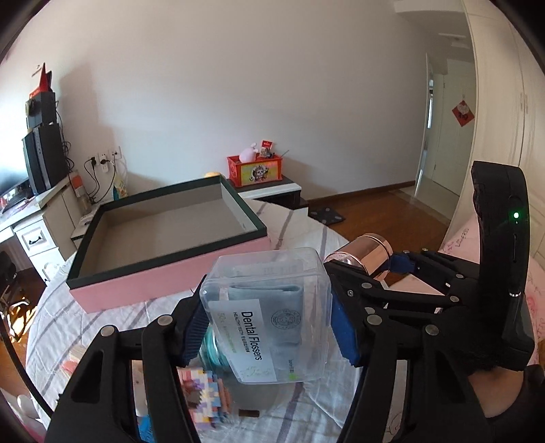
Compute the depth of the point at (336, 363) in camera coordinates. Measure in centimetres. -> about 16cm
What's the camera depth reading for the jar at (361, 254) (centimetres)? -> about 16cm
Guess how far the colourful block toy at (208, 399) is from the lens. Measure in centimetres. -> about 10cm
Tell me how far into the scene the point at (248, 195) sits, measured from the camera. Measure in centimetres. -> about 123cm
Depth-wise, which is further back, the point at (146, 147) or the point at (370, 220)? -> the point at (370, 220)
